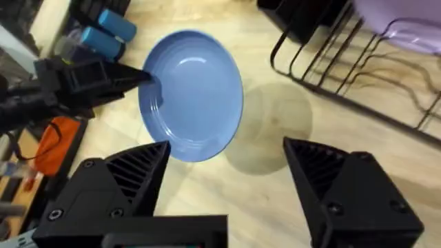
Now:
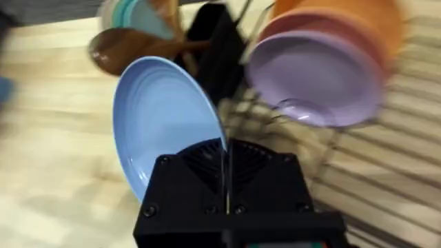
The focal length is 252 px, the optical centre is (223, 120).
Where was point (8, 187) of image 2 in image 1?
[126, 107]
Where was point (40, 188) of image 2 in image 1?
hidden
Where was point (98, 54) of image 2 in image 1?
out of view
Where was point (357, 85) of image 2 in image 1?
out of view
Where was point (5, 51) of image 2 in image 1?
[133, 4]
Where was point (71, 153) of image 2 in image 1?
hidden
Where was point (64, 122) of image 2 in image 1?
hidden
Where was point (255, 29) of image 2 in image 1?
out of view
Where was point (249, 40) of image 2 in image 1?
out of view
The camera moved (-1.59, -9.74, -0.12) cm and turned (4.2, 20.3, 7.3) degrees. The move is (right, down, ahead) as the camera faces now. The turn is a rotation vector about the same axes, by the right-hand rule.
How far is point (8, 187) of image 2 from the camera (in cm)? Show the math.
Same point in image 1: (126, 107)
Lens distortion: small
Corrected for the turn = (126, 107) rotated by (-4.2, -20.3, -7.3) degrees = (1, 147)
Shift in y = 147 − 187 = -40 px
Pixels from centre = 147 − 120 = 27 px
Depth = (focal length × move down − pixels from centre × move ahead) ÷ shift = (252 × (-9.74) − 27 × (-0.12)) ÷ (-40) = (-2454.48 − (-3.24)) ÷ (-40) = -2451.24 ÷ (-40) = 61.3 cm
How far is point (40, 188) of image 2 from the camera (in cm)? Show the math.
Same point in image 1: hidden, so can't triangulate
Estimated depth ≈ 57.4 cm
